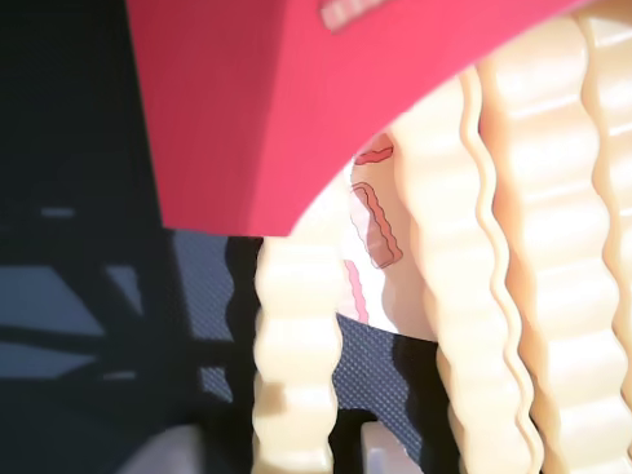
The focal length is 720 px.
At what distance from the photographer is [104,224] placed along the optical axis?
0.111 metres

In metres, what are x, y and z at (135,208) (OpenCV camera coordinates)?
(-0.029, -0.005, 0.110)

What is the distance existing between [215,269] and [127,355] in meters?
0.023

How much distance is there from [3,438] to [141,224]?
0.183 feet

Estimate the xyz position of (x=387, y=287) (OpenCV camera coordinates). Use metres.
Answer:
(0.011, 0.008, 0.106)

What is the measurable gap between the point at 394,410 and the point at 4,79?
0.292 ft

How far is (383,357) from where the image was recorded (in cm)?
11.2

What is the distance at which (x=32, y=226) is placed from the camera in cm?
11.3

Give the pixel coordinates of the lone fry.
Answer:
(294, 399)

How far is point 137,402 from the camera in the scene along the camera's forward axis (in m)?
0.115

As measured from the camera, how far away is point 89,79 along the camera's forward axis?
10.8 centimetres

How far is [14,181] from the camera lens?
0.367ft

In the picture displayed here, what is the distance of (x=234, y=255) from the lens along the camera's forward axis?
10.9cm

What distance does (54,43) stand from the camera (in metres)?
0.108

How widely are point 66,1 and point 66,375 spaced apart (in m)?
0.065
